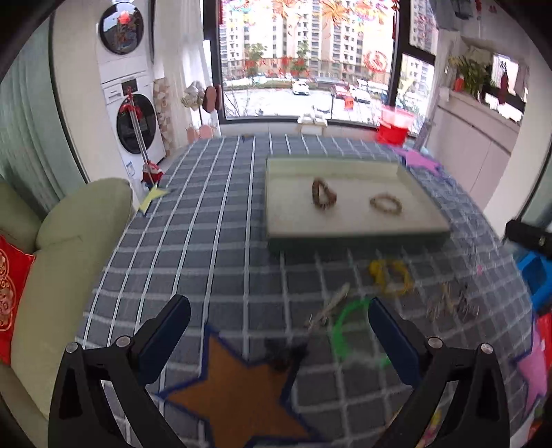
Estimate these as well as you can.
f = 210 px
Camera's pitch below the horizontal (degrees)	44 degrees
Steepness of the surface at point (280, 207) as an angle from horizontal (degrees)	1 degree
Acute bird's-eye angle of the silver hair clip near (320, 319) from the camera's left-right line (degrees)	40 degrees
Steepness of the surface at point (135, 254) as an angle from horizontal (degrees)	0 degrees
